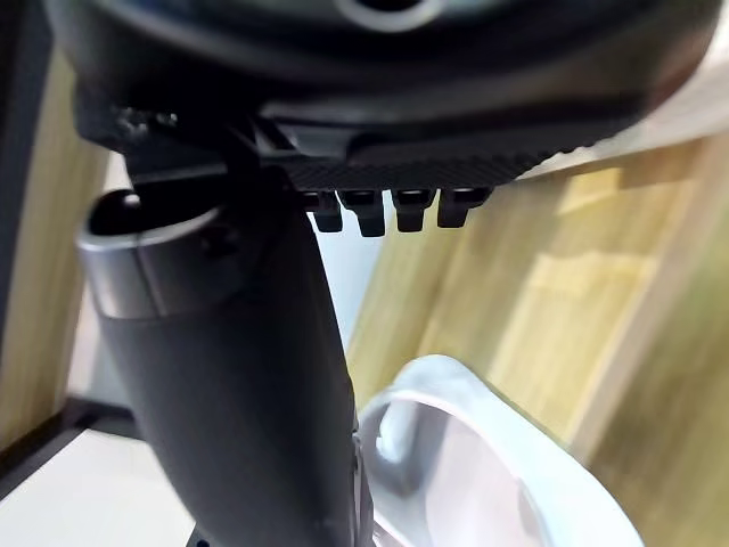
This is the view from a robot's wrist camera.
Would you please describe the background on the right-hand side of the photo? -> Light brown, wood-like surfaces
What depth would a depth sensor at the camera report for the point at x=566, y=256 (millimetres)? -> 175 millimeters.
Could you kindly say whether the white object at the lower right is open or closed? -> The white object is open, with its hollow inside showing.
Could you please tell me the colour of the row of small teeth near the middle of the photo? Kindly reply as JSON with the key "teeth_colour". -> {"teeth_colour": "black"}
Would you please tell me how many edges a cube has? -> 12 edges
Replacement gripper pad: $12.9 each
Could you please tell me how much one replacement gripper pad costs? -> $12.9
